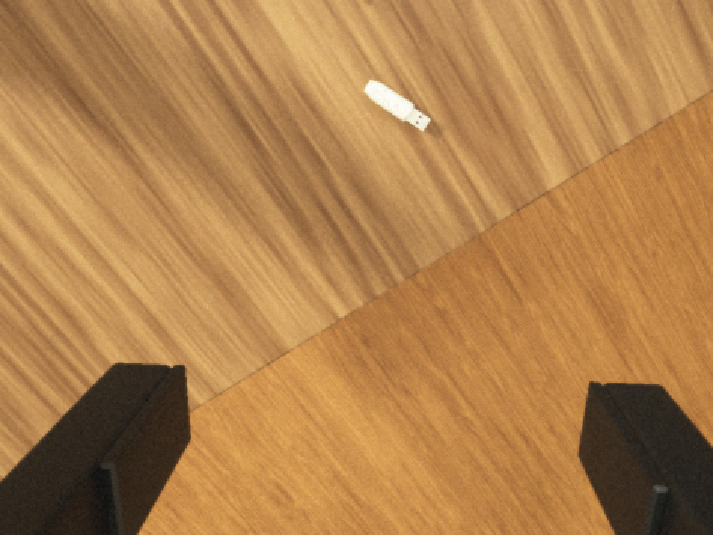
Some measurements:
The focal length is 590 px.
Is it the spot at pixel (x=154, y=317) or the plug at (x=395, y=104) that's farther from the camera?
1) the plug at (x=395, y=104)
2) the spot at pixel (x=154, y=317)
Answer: 2
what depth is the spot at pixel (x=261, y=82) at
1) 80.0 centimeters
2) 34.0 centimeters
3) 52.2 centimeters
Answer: 2
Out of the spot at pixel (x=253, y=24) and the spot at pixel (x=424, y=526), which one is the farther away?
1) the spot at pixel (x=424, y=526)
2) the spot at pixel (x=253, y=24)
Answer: 1
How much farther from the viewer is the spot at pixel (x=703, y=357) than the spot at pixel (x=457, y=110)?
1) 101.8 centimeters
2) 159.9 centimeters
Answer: 1
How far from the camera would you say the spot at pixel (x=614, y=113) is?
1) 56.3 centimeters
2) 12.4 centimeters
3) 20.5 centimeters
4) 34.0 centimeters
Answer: 4
